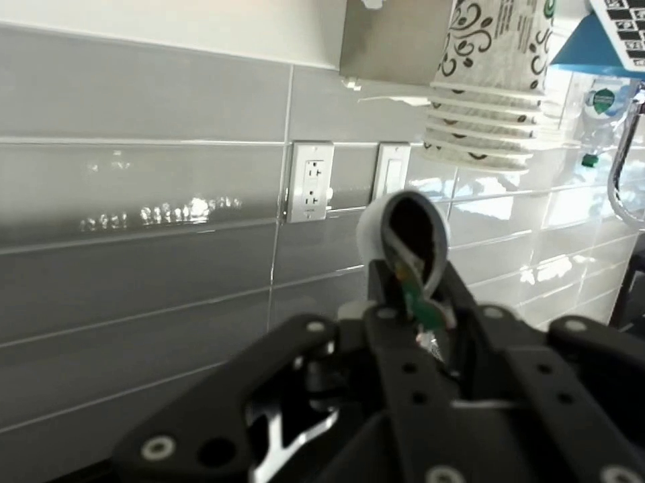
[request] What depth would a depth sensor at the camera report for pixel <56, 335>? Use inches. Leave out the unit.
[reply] 21.4
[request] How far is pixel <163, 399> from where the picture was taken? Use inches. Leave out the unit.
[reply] 26.5
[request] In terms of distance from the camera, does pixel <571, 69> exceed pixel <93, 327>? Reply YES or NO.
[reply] YES
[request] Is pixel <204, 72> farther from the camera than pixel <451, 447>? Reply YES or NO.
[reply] YES
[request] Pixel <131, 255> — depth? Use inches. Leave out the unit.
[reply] 22.3
